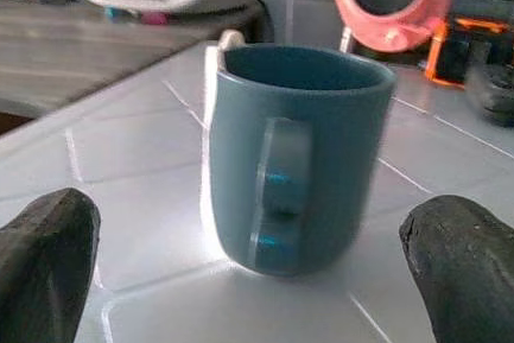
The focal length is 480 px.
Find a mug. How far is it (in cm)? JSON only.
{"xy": [297, 114], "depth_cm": 16.9}
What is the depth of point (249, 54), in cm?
22.6
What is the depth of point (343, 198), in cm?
18.9
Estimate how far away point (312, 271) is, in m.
0.204
